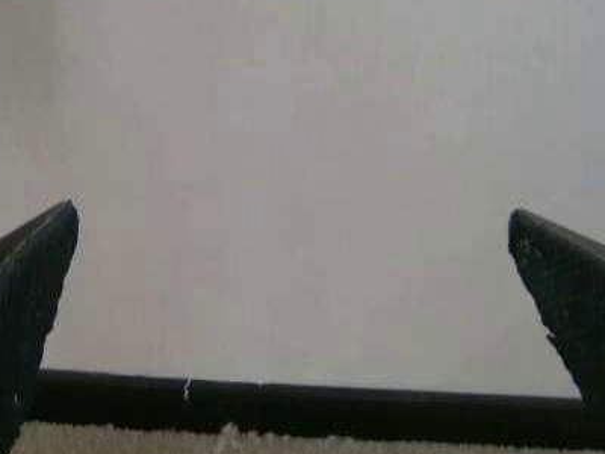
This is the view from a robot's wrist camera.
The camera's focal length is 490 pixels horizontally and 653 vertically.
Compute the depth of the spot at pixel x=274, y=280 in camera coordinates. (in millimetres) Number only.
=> 471
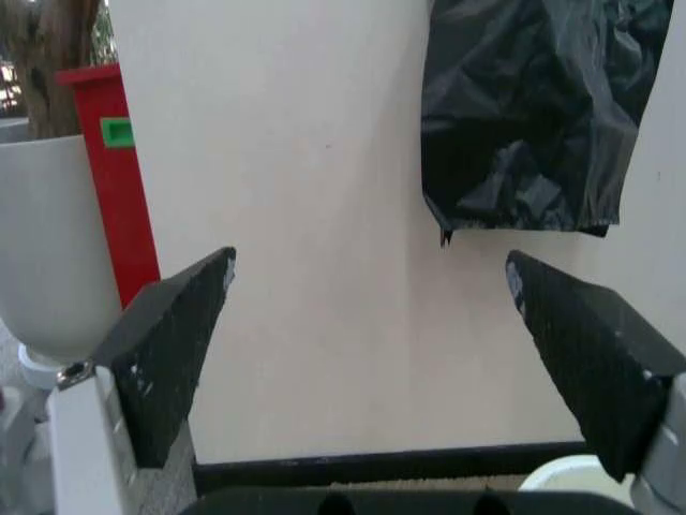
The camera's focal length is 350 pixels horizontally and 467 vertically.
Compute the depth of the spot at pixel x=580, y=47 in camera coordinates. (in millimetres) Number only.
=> 342
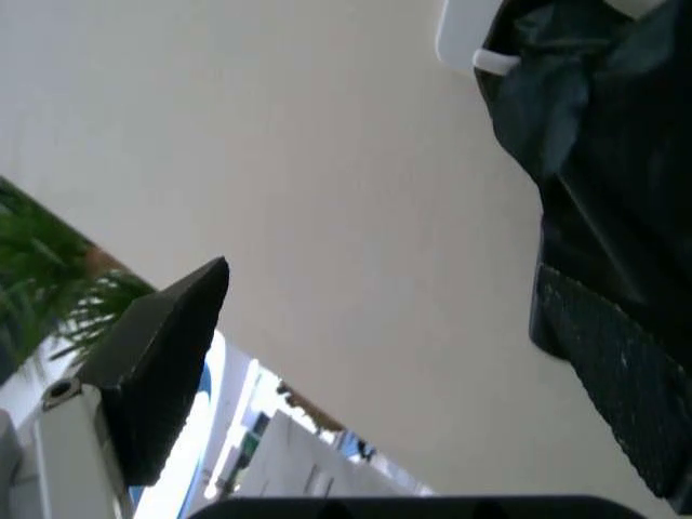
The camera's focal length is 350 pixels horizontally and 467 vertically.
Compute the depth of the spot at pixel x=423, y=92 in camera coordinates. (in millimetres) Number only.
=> 237
